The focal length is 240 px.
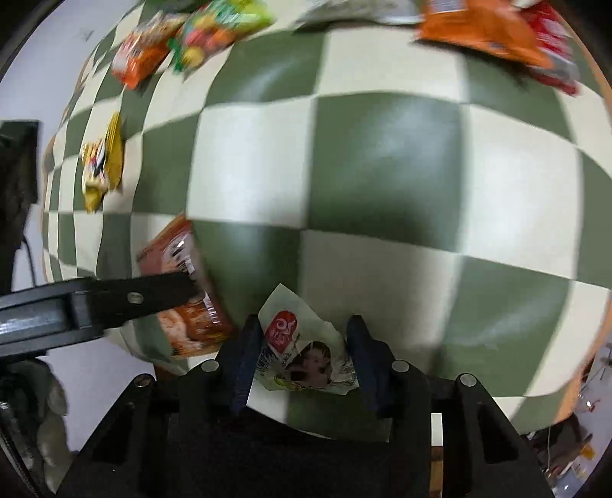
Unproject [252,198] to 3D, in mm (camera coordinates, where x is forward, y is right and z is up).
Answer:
(112, -23, 28)

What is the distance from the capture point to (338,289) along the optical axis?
105 mm

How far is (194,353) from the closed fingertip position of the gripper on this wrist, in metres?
0.074

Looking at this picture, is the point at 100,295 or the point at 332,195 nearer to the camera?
the point at 100,295

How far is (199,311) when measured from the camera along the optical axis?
127mm

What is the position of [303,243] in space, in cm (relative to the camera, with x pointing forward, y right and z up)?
(10.7, 0.1, 0.6)

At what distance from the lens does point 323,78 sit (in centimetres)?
9.1

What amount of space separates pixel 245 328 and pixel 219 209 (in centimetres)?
6.2

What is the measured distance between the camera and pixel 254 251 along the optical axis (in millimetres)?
116

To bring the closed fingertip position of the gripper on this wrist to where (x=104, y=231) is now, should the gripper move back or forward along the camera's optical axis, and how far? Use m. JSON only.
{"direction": "forward", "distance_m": 0.036}

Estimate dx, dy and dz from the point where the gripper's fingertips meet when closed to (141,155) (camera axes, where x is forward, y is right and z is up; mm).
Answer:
(9, -120, 112)

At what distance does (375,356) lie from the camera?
0.264ft

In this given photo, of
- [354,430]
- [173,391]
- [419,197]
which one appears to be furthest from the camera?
[354,430]

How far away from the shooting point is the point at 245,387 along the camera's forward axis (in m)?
0.075

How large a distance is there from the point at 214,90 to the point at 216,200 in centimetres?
7.0

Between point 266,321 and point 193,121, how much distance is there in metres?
0.124

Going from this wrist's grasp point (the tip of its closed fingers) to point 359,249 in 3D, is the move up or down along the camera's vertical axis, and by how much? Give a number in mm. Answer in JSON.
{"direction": "up", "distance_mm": 39}

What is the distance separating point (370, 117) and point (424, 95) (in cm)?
2.8

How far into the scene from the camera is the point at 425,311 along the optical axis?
0.092m

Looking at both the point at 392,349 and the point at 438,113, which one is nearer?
the point at 438,113

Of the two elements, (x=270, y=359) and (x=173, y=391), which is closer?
(x=173, y=391)

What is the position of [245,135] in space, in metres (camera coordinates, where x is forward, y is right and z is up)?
(0.108, -0.028, 0.062)

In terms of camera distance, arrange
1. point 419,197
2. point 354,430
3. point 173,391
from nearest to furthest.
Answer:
point 173,391 → point 419,197 → point 354,430

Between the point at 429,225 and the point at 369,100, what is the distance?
0.061 metres

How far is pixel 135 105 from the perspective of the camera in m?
0.136

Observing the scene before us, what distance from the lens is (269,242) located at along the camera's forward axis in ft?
0.370

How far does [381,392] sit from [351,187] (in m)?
0.079
